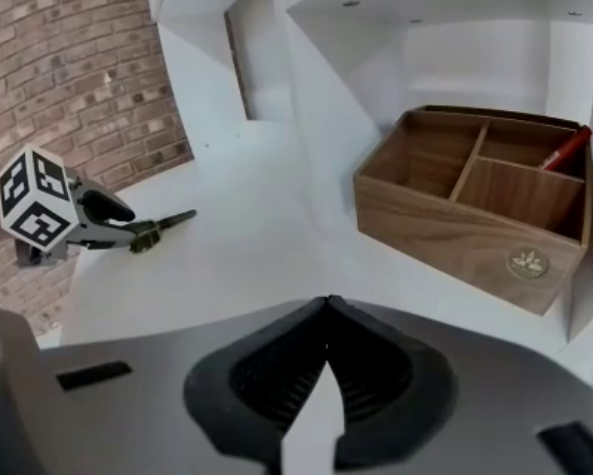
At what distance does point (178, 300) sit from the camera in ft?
0.794

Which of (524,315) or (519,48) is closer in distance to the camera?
(524,315)

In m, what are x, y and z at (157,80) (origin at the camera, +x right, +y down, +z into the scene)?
(-0.547, -0.547, 0.655)

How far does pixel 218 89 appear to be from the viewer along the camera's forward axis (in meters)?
0.681

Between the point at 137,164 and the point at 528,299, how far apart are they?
1056 mm

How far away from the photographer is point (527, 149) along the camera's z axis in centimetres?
12.8

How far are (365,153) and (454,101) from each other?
9.97 inches

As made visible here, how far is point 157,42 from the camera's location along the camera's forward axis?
0.578 metres

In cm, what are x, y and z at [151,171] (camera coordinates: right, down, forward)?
(-57.7, -23.3, 79.7)

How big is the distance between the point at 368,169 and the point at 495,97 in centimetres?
31.0

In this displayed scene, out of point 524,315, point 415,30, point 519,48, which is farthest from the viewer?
point 415,30

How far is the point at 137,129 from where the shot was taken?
69.9 cm

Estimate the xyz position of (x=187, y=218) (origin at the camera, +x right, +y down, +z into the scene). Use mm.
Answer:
(-195, -28, 390)

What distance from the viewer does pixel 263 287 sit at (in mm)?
232

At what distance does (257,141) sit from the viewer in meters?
0.746

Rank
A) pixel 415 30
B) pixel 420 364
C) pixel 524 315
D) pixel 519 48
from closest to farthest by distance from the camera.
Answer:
pixel 420 364 → pixel 524 315 → pixel 519 48 → pixel 415 30

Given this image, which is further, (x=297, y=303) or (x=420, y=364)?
(x=297, y=303)

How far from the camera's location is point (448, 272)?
0.554 ft

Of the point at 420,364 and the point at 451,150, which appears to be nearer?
the point at 420,364

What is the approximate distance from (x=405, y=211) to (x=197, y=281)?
0.235 meters

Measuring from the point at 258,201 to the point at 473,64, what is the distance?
17.79 inches

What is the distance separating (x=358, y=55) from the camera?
0.597 ft

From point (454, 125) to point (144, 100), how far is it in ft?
3.159
